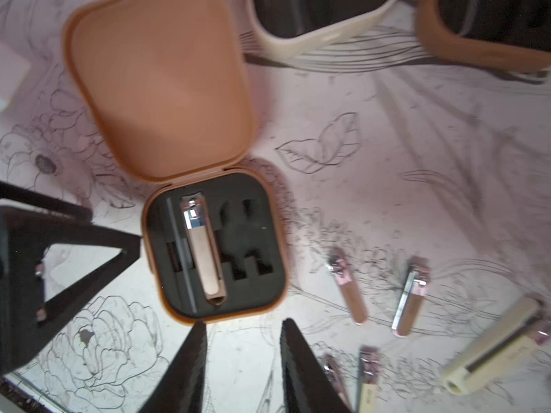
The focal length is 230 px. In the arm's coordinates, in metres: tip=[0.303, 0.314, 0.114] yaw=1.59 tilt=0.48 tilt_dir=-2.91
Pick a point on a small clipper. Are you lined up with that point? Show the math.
Small clipper: pixel (501, 359)
Where the gripper would land: (258, 271)
Offset right in the picture ≈ 0.173 m
Offset up in the picture ≈ -0.052 m
Picture right, in the arm's axes = (cos(yaw), sin(yaw)) = (cos(1.59), sin(1.59)) = (-0.019, 1.000)
Picture up, in the arm's axes = (-sin(yaw), cos(yaw)) = (-1.000, -0.019)
Move = offset right × picture right + offset up × picture up = 0.173 × (-0.019, 1.000) + (-0.052) × (-1.000, -0.019) = (0.049, 0.174) m
Target = tip + move = (0.303, 0.314) + (0.049, 0.174) = (0.352, 0.488) m
Length of the move = √(0.049² + 0.174²) = 0.181 m
Lined up (within 0.02 m)? 0.181 ≥ 0.02, so no
